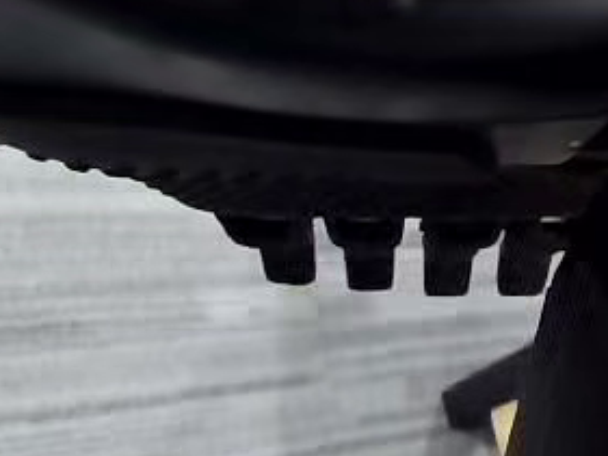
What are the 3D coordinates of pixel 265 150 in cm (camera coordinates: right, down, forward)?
(-0.3, -0.7, 6.5)

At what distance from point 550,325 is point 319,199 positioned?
3.1 cm

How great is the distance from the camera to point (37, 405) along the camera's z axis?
22.66 inches

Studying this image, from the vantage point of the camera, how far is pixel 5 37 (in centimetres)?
5.8

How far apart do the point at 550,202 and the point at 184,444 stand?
0.577 metres

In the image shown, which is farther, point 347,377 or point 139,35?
point 347,377

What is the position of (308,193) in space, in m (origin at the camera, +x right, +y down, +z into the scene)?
(0.001, -0.004, 0.077)

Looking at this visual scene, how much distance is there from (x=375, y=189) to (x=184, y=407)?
570mm

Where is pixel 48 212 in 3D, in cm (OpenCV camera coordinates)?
(-22.2, -0.9, 62.9)

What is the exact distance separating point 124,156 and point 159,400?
56.7 centimetres

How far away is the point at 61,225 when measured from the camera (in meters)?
0.628

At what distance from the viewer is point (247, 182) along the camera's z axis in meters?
0.076

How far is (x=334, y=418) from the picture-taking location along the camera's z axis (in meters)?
0.640

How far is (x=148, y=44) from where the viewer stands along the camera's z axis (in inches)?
2.19

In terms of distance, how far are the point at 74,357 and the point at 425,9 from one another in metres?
0.600

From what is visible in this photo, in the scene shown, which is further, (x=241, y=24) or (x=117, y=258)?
(x=117, y=258)

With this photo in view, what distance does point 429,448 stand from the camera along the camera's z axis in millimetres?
663

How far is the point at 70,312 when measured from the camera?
60.9cm

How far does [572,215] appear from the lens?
7.4 centimetres

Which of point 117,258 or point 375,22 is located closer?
point 375,22

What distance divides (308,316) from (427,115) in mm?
617
